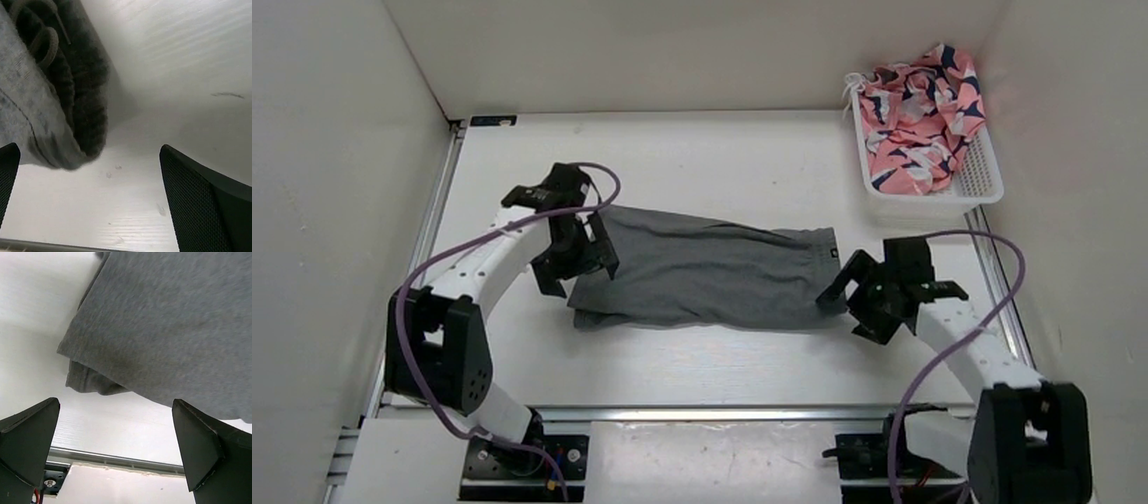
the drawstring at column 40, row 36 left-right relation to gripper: left
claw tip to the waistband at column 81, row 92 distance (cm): 4.2
